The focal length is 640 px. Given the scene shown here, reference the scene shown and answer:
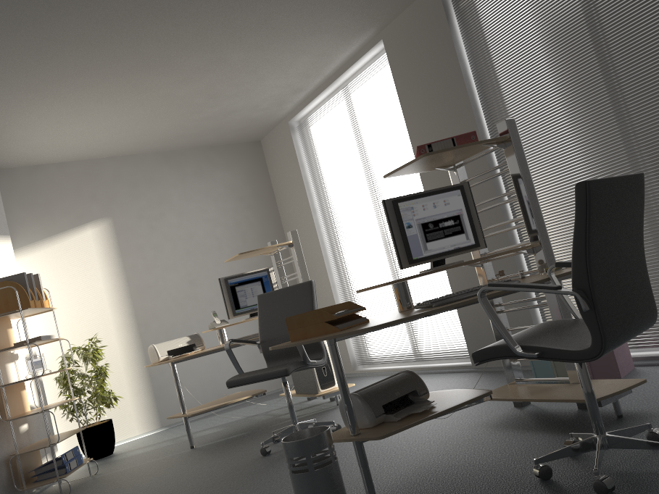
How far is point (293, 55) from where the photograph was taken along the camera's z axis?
219 inches

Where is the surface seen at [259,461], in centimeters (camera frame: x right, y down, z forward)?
(-44, 136, 409)

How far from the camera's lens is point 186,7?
4285 mm

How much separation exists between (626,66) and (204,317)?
504 centimetres

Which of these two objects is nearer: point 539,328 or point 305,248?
point 539,328

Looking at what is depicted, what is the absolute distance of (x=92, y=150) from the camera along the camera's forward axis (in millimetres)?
6694

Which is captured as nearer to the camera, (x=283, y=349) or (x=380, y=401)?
(x=380, y=401)

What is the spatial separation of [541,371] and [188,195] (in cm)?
462

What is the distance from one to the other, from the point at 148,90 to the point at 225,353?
10.1ft

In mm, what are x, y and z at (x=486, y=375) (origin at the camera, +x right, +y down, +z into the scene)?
(1220, 998, 4963)

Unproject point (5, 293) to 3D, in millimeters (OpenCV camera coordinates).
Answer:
(-2442, 353, 4890)

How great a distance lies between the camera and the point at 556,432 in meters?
3.02

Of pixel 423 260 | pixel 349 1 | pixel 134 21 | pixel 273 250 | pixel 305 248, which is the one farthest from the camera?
pixel 305 248

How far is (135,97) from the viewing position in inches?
220

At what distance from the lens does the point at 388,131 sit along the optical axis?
5995mm

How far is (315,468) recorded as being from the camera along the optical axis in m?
2.75

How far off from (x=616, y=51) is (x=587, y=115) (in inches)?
16.4

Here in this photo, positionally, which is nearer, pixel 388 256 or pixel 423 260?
pixel 423 260

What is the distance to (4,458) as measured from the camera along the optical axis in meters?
4.70

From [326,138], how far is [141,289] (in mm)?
2558

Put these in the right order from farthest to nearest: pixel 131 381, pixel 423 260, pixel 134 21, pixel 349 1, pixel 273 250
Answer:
pixel 131 381
pixel 273 250
pixel 349 1
pixel 134 21
pixel 423 260

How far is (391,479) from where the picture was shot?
2.97 m

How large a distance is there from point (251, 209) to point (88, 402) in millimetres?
2780
